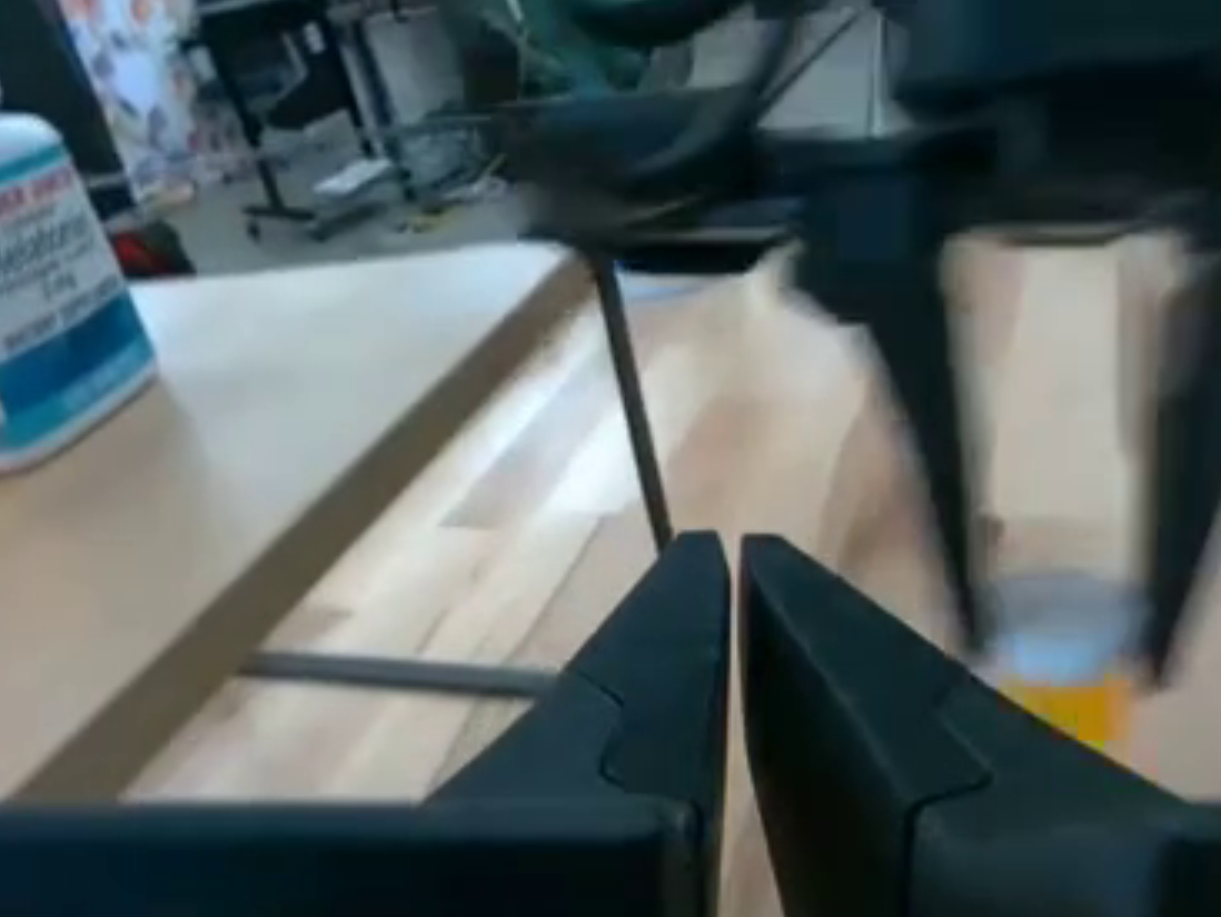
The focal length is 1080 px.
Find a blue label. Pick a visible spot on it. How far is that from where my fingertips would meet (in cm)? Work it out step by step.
Where the fingertips would meet: at (733, 579), depth ~ 11.0 cm
Blue label: at (58, 378), depth ~ 22.1 cm
Ahead = object depth - fingertip depth = 22.1 - 11.0 = 11.1 cm
Right of the fingertips ~ -12.8 cm
Down from the fingertips ~ -2.1 cm
Distance = sqrt(ahead**2 + right**2 + down**2) = sqrt(11.1**2 + (-12.8)**2 + (-2.1)**2) = 17.1 cm
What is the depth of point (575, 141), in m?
0.191
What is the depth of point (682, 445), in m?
0.470
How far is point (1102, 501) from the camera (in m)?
0.367
